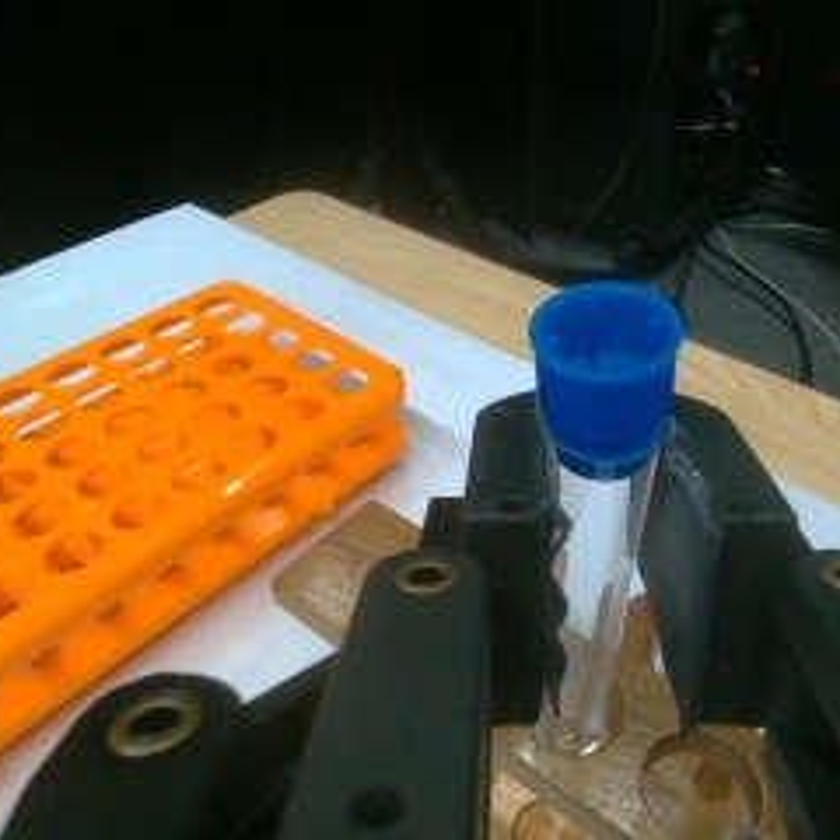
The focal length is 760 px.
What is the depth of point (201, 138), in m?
1.28
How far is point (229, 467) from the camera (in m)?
0.26
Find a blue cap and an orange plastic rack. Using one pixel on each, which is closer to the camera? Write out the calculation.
Blue cap: at (607, 330), depth ≈ 7.2 cm
Orange plastic rack: at (8, 537), depth ≈ 23.8 cm
Compare the depths: 7.2 < 23.8
Closer to the camera: blue cap
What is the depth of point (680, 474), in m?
0.08
